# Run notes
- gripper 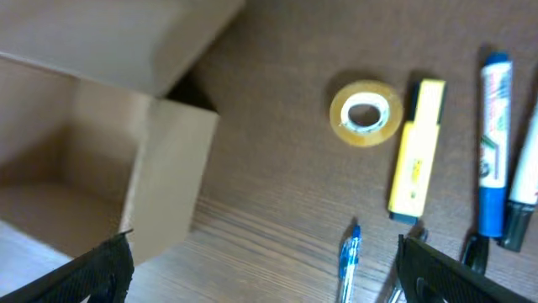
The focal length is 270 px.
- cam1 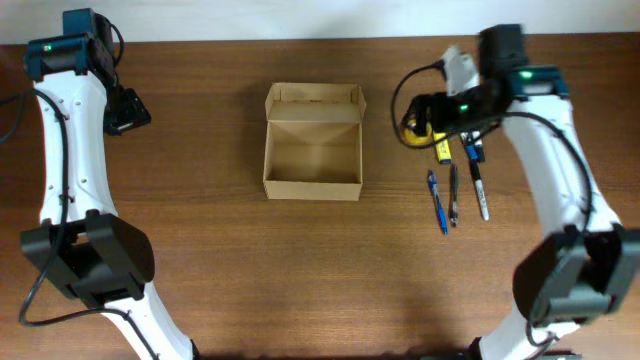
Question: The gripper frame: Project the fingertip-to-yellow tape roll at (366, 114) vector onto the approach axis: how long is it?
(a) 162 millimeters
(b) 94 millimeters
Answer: a

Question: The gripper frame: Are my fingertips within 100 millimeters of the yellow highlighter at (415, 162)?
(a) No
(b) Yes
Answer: a

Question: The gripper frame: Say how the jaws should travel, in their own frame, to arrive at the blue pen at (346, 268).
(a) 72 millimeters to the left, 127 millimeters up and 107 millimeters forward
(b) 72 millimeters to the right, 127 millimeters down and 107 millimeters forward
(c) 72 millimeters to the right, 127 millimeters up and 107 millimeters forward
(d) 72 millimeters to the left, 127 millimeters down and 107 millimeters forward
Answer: b

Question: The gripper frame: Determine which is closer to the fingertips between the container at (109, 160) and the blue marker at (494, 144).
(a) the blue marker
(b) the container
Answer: a

